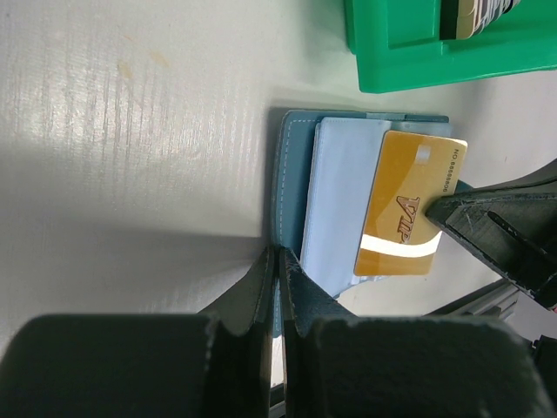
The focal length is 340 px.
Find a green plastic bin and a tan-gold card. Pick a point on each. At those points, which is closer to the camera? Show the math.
Green plastic bin: at (397, 47), depth ~ 11.7 cm
Tan-gold card: at (419, 169), depth ~ 18.4 cm
Compare the depths: 11.7 < 18.4
Closer: green plastic bin
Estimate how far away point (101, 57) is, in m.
0.089
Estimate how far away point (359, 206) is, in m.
0.173
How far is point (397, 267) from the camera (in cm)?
20.1
